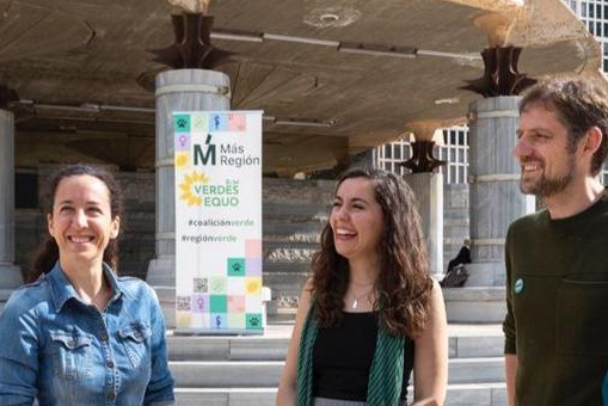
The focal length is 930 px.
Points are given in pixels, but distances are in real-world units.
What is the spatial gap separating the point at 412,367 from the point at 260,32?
10945mm

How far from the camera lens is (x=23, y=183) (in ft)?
71.4

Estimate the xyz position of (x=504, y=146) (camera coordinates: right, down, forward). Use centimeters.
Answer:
(285, -79, 1348)

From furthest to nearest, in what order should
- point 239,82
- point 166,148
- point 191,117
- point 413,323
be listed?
point 239,82, point 166,148, point 191,117, point 413,323

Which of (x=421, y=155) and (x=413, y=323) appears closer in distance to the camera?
(x=413, y=323)

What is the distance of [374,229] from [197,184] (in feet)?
20.9

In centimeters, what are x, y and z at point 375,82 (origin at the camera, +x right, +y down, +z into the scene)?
(126, -210, 1688)

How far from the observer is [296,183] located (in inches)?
805

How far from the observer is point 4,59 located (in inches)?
560

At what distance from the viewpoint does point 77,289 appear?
2.46 meters

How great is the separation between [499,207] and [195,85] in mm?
4963

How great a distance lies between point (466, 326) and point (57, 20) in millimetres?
6631

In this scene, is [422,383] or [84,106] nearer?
[422,383]

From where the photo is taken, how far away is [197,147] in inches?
355

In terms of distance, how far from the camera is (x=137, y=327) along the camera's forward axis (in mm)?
2534

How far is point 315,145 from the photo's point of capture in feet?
79.3

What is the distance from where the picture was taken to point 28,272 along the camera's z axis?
281 cm

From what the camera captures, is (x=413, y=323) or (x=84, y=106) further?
(x=84, y=106)

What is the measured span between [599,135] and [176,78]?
8.96 metres

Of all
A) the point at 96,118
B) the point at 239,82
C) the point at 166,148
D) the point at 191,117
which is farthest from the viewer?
the point at 96,118

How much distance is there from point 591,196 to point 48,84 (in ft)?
50.3

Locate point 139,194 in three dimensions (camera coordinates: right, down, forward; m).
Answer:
(-3.30, -0.17, 18.65)

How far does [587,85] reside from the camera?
2494mm
